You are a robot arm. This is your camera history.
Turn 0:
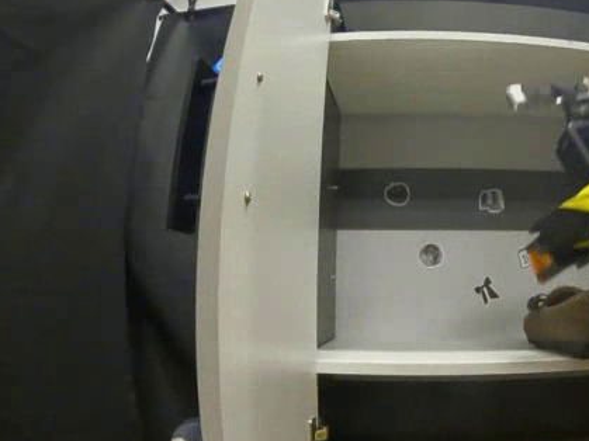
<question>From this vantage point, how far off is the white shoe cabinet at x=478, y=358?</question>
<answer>About 436 millimeters</answer>
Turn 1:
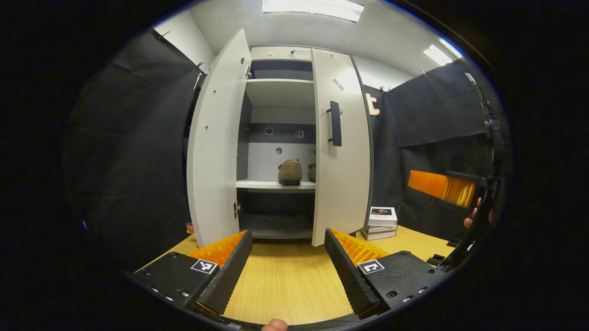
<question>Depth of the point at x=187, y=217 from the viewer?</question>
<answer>About 804 millimeters</answer>
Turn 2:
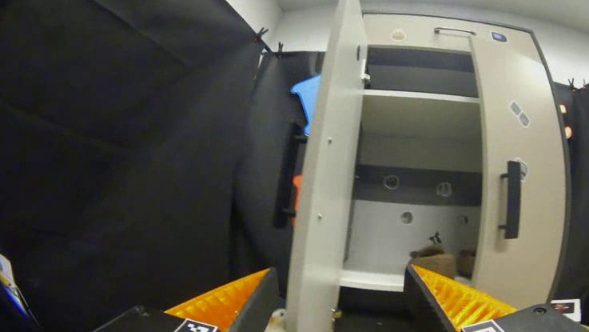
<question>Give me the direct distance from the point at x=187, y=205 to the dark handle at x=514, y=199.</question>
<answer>About 911 millimeters</answer>
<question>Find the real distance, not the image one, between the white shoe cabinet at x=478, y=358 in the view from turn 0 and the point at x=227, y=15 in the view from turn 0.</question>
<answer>About 1241 millimeters</answer>
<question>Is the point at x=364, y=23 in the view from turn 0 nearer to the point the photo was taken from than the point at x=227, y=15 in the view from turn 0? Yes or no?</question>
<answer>Yes</answer>
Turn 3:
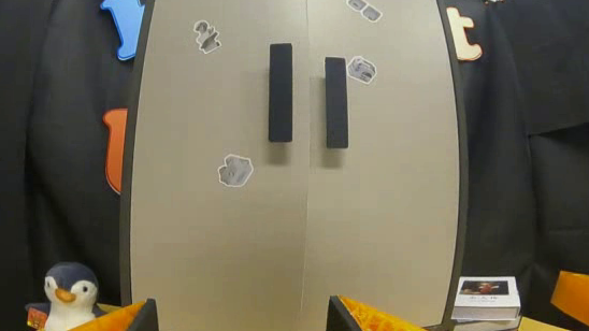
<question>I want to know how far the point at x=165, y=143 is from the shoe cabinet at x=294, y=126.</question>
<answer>About 167 millimeters</answer>
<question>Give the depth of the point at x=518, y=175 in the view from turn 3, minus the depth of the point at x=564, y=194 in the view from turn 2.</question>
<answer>810 millimeters</answer>
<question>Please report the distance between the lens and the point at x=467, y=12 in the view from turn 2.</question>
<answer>About 1370 millimeters</answer>
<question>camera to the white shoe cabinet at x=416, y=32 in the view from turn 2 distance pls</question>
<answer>About 505 millimeters</answer>
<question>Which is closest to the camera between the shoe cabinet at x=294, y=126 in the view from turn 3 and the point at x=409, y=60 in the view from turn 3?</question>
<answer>The shoe cabinet at x=294, y=126 in the view from turn 3</answer>
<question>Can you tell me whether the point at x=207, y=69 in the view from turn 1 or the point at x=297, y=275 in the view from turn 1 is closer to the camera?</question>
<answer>The point at x=297, y=275 in the view from turn 1</answer>
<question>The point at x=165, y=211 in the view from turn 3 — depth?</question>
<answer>About 406 millimeters</answer>
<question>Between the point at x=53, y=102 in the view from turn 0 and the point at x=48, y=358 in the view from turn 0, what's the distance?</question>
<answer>About 585 millimeters</answer>
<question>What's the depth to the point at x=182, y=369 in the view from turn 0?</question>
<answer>About 1013 millimeters</answer>
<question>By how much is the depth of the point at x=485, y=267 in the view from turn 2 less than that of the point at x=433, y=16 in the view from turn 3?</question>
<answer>173 millimeters</answer>
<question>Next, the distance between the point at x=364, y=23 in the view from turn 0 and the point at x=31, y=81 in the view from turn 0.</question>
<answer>About 661 millimeters</answer>
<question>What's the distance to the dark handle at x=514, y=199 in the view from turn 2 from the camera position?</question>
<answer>About 306 millimeters</answer>
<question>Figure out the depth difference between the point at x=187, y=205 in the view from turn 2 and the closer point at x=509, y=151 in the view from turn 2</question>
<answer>About 502 millimeters</answer>
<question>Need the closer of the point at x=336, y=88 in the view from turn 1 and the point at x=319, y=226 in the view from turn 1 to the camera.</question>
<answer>The point at x=319, y=226 in the view from turn 1</answer>
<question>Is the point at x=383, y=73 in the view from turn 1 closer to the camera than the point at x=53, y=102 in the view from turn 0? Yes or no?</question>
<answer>No</answer>
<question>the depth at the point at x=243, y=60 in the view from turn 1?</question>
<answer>About 381 millimeters</answer>
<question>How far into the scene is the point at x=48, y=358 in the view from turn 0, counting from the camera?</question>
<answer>About 761 millimeters</answer>
